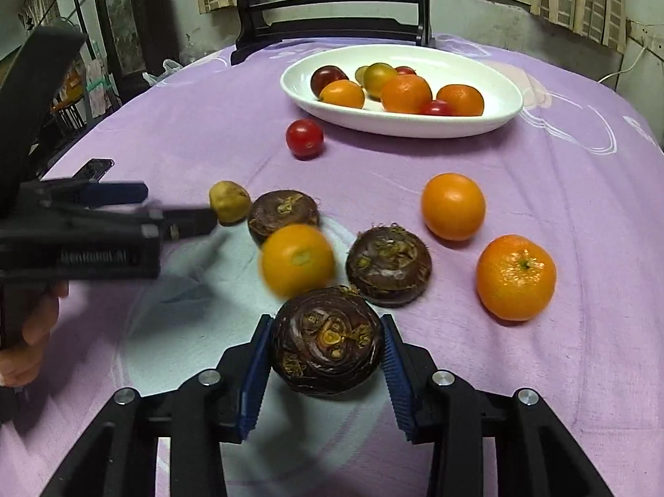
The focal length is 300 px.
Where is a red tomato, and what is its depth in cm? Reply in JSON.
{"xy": [303, 134], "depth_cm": 20.8}
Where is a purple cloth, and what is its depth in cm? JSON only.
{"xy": [577, 177], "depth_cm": 18.1}
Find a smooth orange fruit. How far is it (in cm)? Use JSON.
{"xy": [452, 199], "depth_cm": 14.2}
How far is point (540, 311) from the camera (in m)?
0.112
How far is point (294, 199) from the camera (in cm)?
16.8
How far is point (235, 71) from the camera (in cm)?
40.5
